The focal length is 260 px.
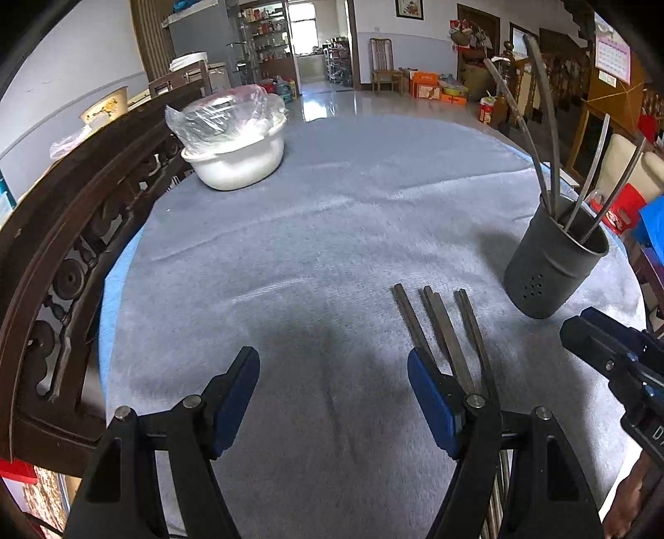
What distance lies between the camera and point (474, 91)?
9.018 ft

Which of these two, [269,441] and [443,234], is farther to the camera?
[443,234]

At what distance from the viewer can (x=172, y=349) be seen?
8.17 inches

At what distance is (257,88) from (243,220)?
207mm

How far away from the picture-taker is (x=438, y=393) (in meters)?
0.079

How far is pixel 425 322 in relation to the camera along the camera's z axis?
0.205 meters

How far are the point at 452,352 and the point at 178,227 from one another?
1.251 feet

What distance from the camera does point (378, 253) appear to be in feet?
0.839

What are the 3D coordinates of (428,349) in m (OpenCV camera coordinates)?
(0.078, 0.051, 0.189)

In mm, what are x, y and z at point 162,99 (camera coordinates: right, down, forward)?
(-396, -436, 376)

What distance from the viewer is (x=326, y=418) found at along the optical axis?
0.166 metres

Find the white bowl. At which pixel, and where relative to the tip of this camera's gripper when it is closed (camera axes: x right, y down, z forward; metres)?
[236, 159], offset (-0.136, -0.216, 0.185)

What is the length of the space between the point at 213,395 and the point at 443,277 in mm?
220

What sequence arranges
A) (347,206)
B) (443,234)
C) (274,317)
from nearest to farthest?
(274,317) → (443,234) → (347,206)

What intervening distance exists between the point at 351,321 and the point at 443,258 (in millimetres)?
119

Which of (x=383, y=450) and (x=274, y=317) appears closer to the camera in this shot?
(x=383, y=450)

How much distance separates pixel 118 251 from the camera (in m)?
0.320

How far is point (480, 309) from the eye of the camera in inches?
8.08

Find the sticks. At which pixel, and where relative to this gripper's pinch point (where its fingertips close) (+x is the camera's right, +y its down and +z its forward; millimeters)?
[446, 331], offset (95, 4, 63)
